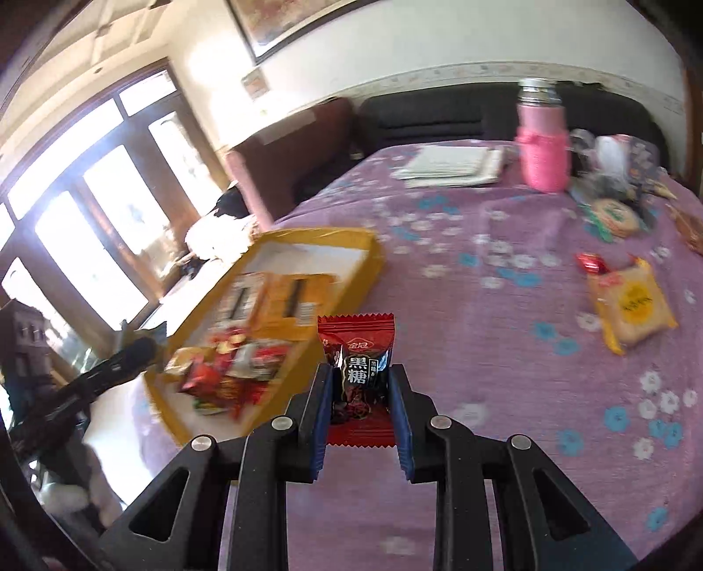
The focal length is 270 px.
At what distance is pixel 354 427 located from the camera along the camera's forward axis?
0.337 feet

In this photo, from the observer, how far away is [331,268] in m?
0.359

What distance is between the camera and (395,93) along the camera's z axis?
4.226ft

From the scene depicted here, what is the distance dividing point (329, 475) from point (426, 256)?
259mm

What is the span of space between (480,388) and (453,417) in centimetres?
3.2

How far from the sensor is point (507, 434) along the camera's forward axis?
0.160 meters

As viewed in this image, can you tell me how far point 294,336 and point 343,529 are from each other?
192 millimetres

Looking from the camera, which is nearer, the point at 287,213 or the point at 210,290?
the point at 210,290

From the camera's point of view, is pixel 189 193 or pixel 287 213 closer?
pixel 287 213

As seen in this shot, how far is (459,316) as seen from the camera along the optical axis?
0.246m

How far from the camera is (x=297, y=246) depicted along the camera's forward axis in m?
0.412

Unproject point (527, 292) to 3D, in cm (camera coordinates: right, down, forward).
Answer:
(16.8, -1.0, 23.4)

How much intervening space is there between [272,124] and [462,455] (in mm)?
1644

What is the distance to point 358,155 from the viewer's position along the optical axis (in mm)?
1507

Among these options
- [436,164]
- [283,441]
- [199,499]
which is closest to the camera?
[199,499]

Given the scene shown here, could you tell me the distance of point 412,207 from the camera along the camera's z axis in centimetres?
38.9

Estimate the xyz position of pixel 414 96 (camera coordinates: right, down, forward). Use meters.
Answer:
(0.316, -1.185, 1.202)
